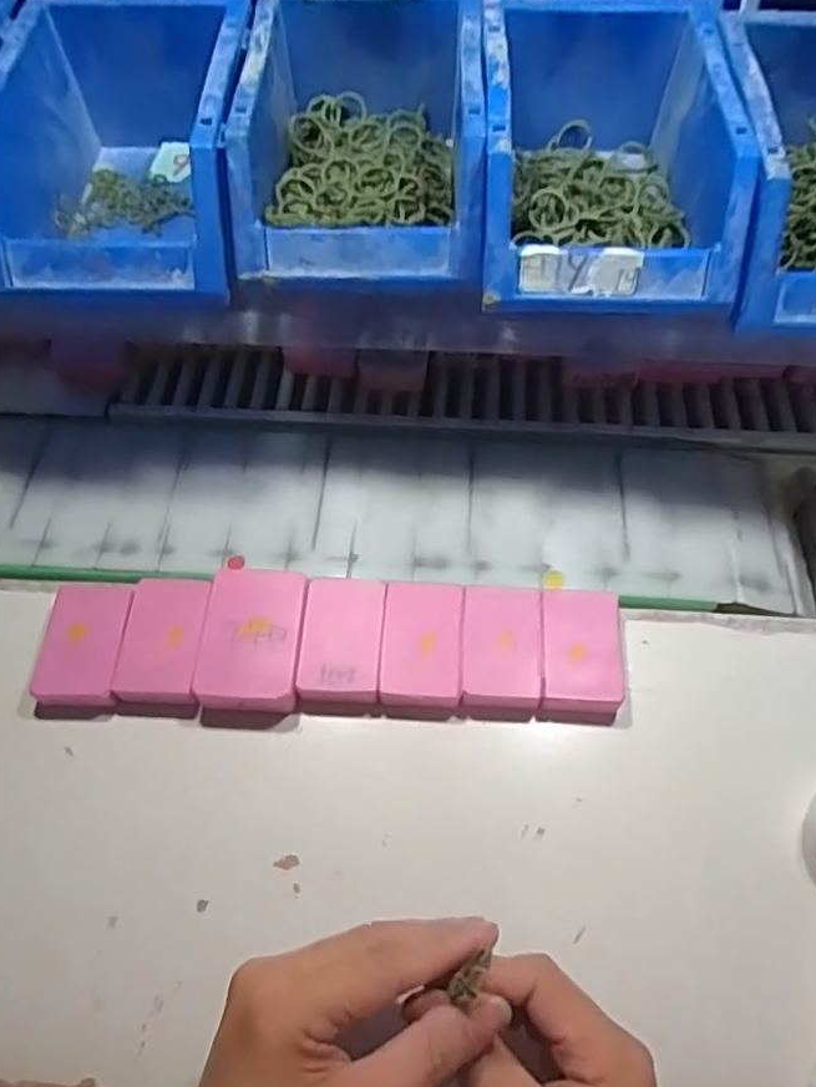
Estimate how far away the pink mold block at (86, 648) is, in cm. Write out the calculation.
Endpoints: (90, 583), (68, 713)
True size ≈ 7.4 cm
Size in pixels = sqrt((90 - 68)^2 + (713 - 583)^2) = 132 px
Focal length ≈ 710 px
Distance = focal length * true size / size in pixels = 710 * 7.4 / 132 = 39.8 cm
